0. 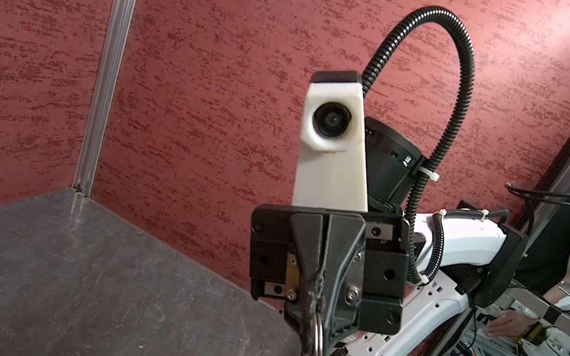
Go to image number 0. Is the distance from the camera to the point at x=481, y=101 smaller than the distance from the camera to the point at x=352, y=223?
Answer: No
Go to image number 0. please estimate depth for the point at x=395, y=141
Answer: 267 mm
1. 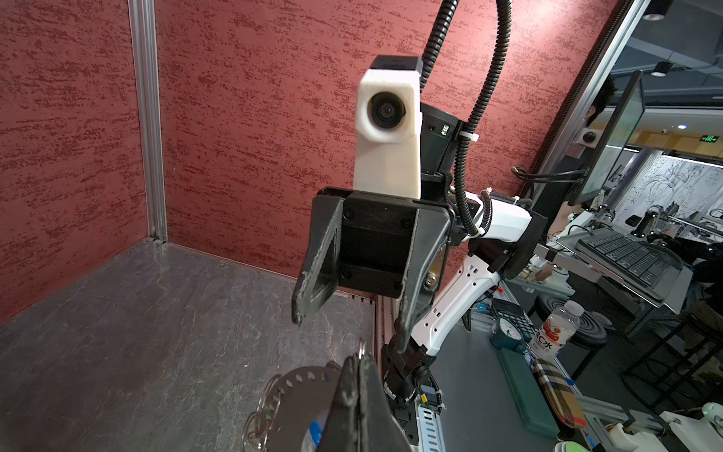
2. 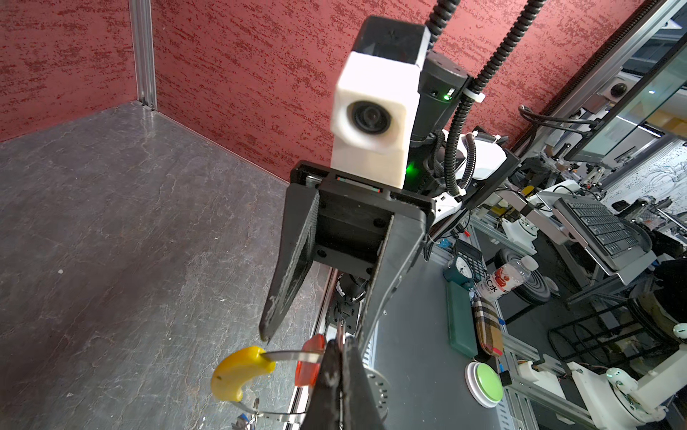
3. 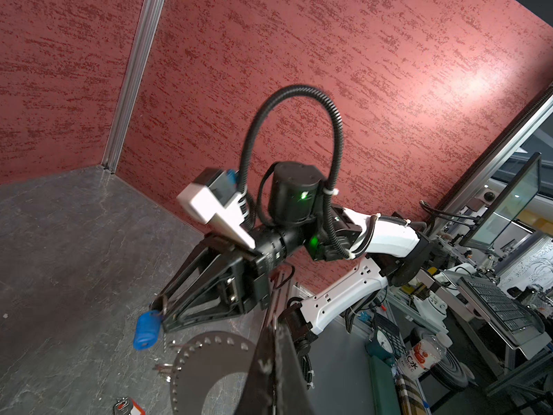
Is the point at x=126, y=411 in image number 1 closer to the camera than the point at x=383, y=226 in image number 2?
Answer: No
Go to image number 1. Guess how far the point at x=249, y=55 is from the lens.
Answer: 609 mm
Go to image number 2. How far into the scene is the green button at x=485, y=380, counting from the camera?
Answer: 566 mm
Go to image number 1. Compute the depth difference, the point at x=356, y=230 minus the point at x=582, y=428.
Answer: -400 mm
